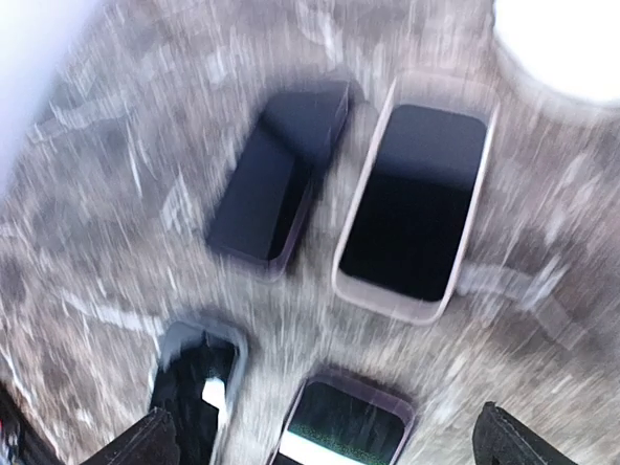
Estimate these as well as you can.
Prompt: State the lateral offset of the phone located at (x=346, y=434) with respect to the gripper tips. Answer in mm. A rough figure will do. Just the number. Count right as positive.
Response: +12

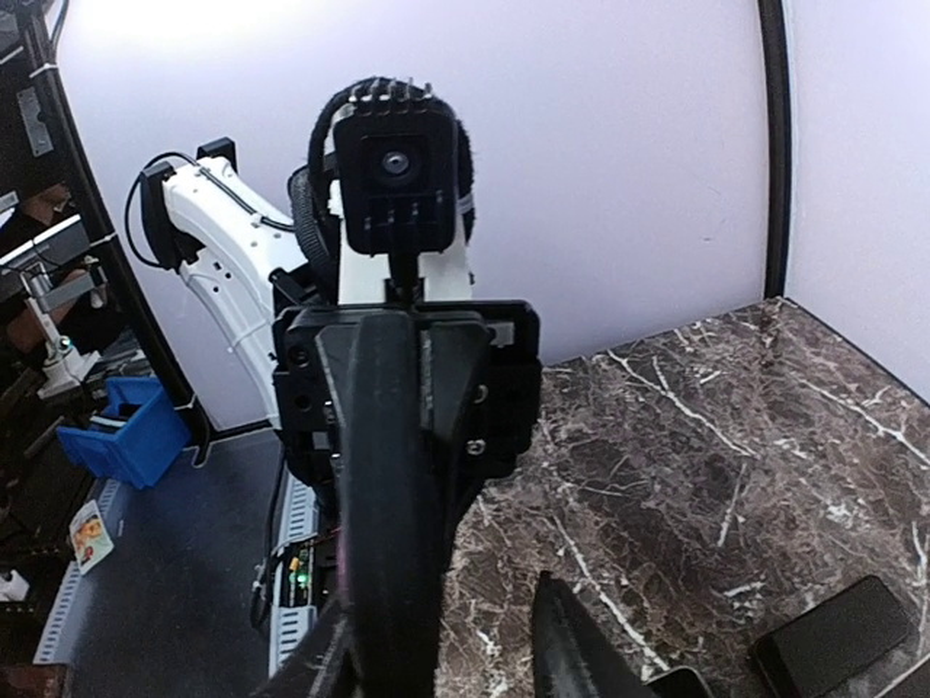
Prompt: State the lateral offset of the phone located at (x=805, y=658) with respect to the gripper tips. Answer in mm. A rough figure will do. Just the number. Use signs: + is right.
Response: +286

